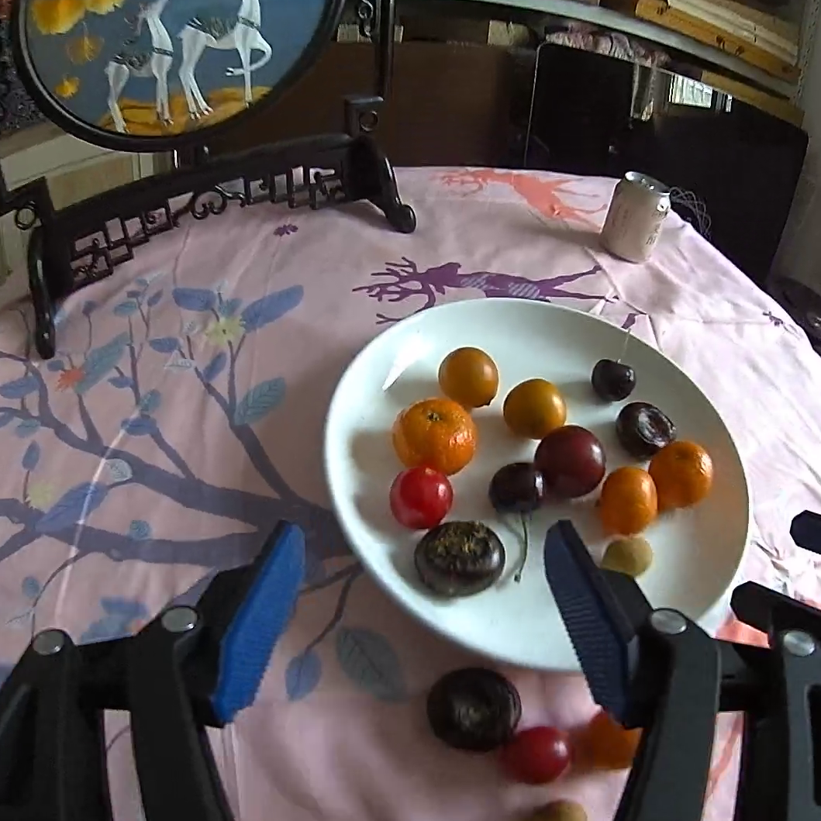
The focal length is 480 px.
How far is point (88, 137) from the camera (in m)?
0.279
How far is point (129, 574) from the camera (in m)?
0.209
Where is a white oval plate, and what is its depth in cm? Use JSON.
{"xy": [514, 624], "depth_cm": 20.5}
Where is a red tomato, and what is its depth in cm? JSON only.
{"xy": [419, 491], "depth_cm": 22.5}
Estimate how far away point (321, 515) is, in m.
0.246
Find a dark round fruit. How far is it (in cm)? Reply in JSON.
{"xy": [470, 705], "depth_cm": 17.1}
